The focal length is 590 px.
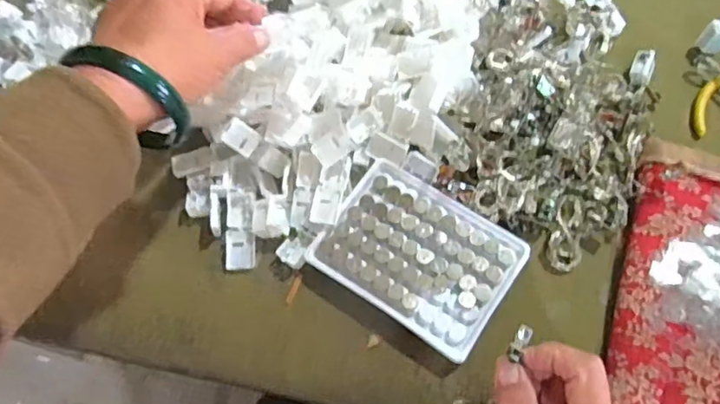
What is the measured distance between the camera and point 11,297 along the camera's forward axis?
28.5cm

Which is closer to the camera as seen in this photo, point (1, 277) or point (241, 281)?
point (1, 277)

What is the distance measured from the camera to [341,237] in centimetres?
41.0

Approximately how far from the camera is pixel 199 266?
17.06 inches

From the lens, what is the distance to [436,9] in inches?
17.60

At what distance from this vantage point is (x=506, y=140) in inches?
17.04

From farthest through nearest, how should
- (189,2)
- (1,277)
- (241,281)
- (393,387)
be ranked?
1. (241,281)
2. (393,387)
3. (189,2)
4. (1,277)

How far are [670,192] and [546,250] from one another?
0.10 meters

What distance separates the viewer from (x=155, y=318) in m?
0.42

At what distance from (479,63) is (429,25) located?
4.8 centimetres

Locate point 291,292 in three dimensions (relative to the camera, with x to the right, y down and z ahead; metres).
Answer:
(-0.045, 0.063, 0.415)

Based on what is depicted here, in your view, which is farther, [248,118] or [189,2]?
[248,118]

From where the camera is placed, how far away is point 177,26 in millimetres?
340

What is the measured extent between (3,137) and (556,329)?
33.3 centimetres

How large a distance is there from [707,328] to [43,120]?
1.295ft

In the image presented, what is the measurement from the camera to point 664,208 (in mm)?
392

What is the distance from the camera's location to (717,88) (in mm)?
448

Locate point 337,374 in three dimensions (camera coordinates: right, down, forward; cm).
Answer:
(-1.3, 11.4, 39.1)

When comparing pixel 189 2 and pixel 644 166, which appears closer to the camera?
pixel 189 2

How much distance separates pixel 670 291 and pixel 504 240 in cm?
11.5

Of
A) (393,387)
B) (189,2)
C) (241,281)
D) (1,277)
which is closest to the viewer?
(1,277)

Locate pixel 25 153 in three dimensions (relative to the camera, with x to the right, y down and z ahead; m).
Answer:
(-0.144, -0.021, 0.277)
